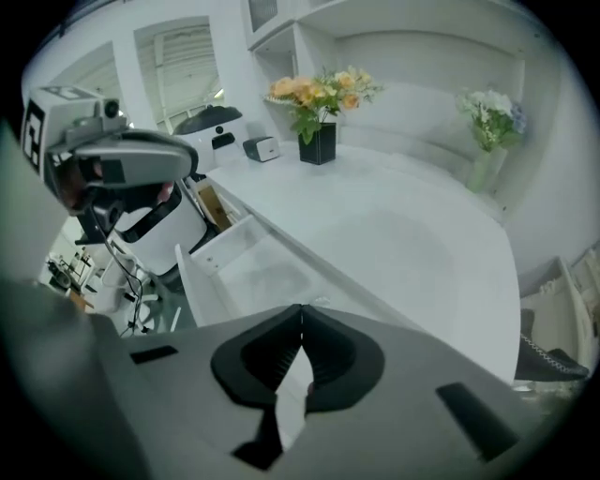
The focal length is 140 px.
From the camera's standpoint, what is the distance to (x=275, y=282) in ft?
1.01

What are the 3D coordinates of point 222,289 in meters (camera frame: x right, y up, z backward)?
(-0.193, -0.130, -0.301)

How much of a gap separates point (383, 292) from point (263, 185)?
0.36 m

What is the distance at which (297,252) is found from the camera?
1.186 feet

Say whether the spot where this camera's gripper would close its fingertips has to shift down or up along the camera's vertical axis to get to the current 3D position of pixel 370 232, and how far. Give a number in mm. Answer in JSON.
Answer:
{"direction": "up", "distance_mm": 59}

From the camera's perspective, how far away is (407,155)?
452 millimetres

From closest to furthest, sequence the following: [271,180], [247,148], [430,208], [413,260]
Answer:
[413,260]
[430,208]
[271,180]
[247,148]

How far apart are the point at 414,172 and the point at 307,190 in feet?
1.18

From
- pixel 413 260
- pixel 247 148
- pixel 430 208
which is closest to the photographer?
pixel 413 260

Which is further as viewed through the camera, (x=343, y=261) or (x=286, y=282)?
(x=286, y=282)

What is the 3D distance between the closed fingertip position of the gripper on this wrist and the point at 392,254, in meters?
0.16

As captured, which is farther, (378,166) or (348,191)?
(378,166)

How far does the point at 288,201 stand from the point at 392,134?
55.7 cm

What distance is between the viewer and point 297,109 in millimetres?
254

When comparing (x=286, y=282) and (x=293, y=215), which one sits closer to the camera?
(x=293, y=215)

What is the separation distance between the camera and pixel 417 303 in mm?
130

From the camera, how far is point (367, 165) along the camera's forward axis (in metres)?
0.40

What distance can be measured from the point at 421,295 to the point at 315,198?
0.25 meters

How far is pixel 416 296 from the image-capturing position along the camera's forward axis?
135 millimetres

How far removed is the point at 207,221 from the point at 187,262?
1.00 meters

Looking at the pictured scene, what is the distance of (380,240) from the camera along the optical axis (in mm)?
200

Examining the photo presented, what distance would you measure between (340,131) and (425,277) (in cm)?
73.9

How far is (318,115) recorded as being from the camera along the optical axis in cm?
28.8

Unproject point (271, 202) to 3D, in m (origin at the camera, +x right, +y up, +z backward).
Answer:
(-0.067, 0.070, -0.294)

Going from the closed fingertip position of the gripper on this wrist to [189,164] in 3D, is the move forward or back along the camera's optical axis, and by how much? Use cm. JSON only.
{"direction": "back", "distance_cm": 2.3}

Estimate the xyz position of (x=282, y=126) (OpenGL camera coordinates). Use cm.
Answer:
(-11.0, 60.6, -66.0)

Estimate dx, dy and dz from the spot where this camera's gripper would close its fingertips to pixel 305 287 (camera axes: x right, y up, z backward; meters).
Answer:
(0.013, -0.060, -0.188)
